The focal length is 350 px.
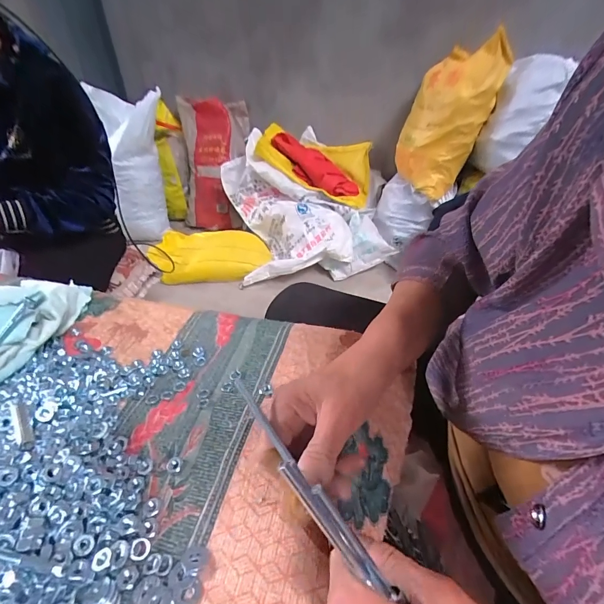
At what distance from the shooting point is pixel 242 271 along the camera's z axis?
152.9cm

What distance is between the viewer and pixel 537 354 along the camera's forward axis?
22.6 centimetres

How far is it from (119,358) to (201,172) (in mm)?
1617

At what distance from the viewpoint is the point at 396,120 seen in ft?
7.99

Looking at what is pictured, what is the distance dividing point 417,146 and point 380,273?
0.58 meters

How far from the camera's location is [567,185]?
0.689 ft

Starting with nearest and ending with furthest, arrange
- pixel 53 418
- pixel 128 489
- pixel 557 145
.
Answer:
1. pixel 557 145
2. pixel 128 489
3. pixel 53 418

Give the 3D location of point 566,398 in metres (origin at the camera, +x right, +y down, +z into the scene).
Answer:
(0.156, 0.056, 0.206)

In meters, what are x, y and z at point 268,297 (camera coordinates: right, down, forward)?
(-0.143, -0.020, 1.482)

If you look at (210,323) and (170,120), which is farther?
(170,120)

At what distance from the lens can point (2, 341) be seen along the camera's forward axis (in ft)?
1.19

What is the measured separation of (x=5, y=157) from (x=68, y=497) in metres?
0.85

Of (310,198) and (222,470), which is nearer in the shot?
(222,470)

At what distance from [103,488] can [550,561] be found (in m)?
0.31

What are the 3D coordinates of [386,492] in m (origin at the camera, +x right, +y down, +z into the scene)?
(0.078, 0.176, 0.323)

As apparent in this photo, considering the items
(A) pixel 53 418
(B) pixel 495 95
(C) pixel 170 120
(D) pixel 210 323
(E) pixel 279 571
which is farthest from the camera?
(C) pixel 170 120

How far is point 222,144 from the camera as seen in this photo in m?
1.78

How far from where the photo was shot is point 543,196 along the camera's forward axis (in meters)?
0.23

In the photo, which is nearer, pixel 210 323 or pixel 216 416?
pixel 216 416

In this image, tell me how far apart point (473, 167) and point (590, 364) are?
163.9cm

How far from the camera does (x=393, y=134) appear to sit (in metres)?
2.46

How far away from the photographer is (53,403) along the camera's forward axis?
33.4cm

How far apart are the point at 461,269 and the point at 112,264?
0.97 metres
